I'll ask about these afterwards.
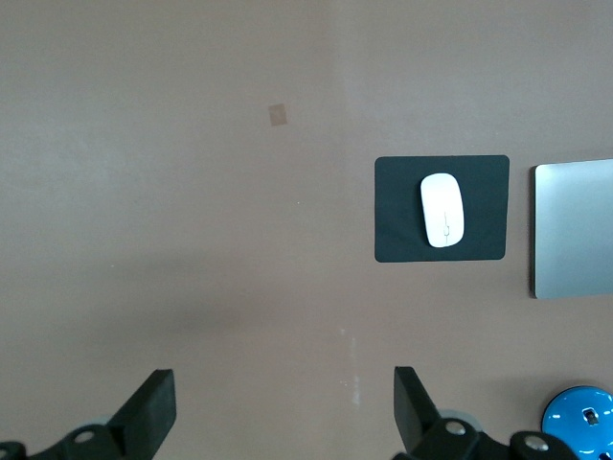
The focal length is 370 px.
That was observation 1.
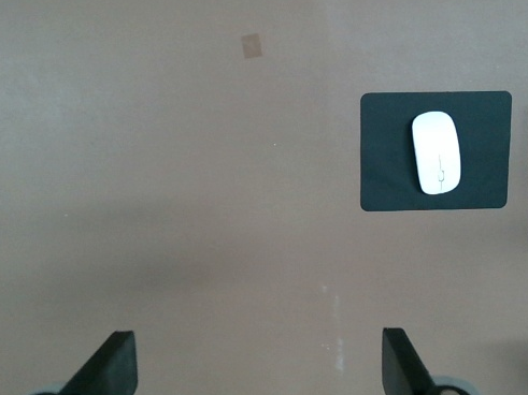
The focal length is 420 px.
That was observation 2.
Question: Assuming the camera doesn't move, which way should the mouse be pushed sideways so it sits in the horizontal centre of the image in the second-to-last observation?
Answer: Left

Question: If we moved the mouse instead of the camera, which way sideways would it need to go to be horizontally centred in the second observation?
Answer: Left

